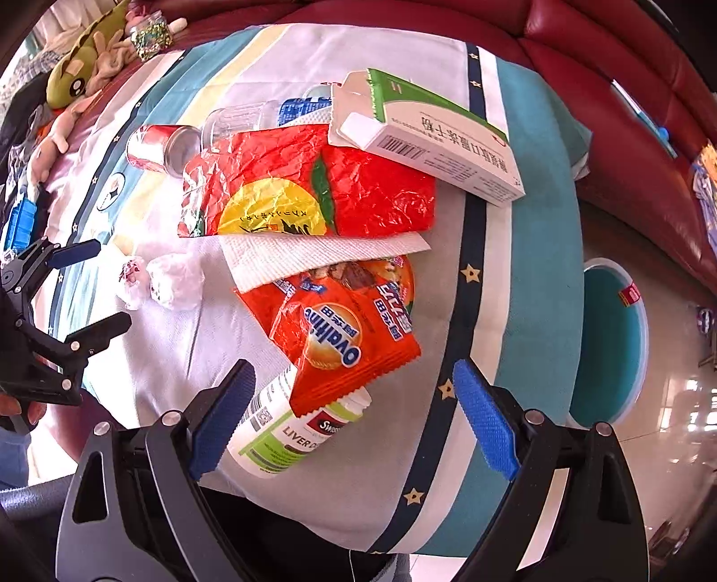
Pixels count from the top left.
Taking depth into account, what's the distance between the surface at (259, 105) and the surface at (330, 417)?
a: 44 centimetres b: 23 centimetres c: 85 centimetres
b
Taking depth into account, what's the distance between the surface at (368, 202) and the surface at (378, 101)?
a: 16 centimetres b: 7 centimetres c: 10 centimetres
b
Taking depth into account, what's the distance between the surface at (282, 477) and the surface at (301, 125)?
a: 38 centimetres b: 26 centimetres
b
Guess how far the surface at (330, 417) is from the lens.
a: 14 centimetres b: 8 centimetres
a
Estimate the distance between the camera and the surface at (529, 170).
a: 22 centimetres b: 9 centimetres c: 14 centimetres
a
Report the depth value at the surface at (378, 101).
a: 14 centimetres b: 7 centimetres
a
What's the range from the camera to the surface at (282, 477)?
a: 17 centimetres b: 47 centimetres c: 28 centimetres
a
